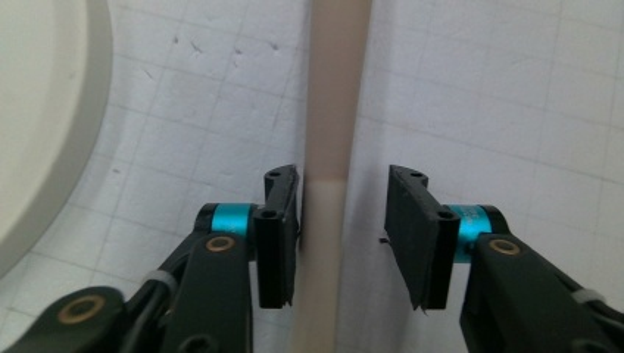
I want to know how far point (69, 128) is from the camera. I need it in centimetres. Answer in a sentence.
Point (69, 128) has a depth from the camera of 10.9 centimetres.
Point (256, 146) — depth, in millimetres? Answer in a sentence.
The z-distance from the camera to point (256, 146) is 117 millimetres.
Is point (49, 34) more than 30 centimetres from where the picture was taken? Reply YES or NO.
NO
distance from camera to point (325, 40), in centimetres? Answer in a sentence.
Measured from the camera, point (325, 40) is 10.1 centimetres away.
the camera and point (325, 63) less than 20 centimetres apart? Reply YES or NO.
YES
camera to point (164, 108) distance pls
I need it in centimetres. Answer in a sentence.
Point (164, 108) is at a depth of 12.0 centimetres.
